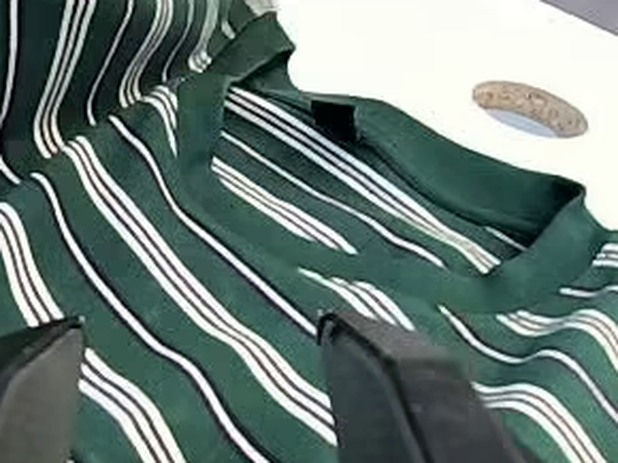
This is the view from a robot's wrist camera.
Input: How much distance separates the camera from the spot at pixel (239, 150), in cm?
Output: 26.1 cm.
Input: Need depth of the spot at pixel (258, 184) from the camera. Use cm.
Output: 24.9 cm.
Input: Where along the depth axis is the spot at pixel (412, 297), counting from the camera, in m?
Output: 0.225 m.
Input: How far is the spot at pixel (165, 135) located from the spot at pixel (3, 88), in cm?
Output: 6.3 cm.
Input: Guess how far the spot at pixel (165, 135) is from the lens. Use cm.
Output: 24.6 cm.
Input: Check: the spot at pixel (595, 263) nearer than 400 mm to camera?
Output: Yep.
